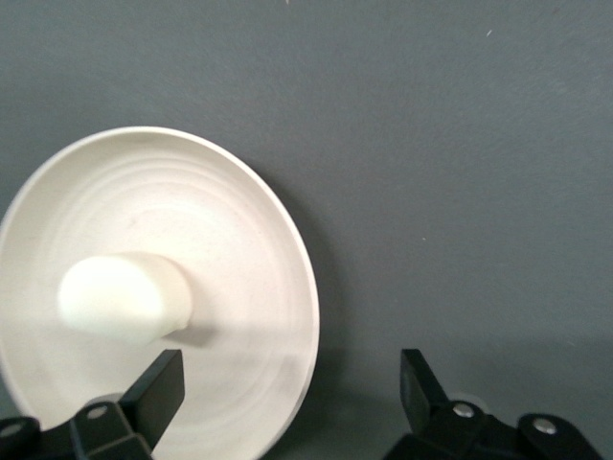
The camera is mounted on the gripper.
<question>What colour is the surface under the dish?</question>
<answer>The surface is grey.</answer>
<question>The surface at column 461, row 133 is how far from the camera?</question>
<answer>Roughly 7.7in.</answer>
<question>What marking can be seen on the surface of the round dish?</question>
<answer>It has faint concentric rings.</answer>
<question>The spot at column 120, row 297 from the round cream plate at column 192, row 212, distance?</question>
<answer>Roughly 2.3in.</answer>
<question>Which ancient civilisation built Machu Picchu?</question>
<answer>Machu Picchu was built by the Inca.</answer>
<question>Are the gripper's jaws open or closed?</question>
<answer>Open</answer>
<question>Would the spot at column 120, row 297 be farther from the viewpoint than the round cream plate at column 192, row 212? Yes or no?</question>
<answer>No.</answer>
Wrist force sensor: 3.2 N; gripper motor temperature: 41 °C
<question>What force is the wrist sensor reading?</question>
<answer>3.2 N</answer>
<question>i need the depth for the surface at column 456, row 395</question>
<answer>Roughly 7.8in.</answer>
